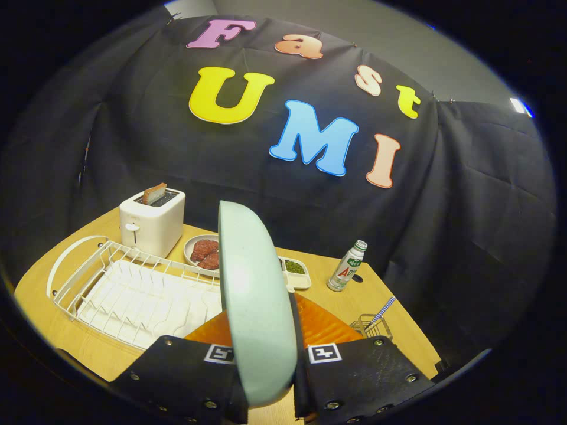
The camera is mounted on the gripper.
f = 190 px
Euclidean distance pixel column 404, row 150 to pixel column 392, row 125 (cm): 17.4
pixel column 280, row 151 camera distance (cm): 73.2
farther of pixel column 319, row 287 and pixel column 372, row 206: pixel column 372, row 206
sensor-to-pixel column 371, row 164 distance (cm): 85.1
distance from pixel column 280, row 151 to pixel column 362, row 175 (cm): 41.7
estimated 3D distance, pixel column 372, row 206 to pixel column 319, row 287 (cm): 59.2
pixel column 362, row 175 observed depth (cm): 85.7
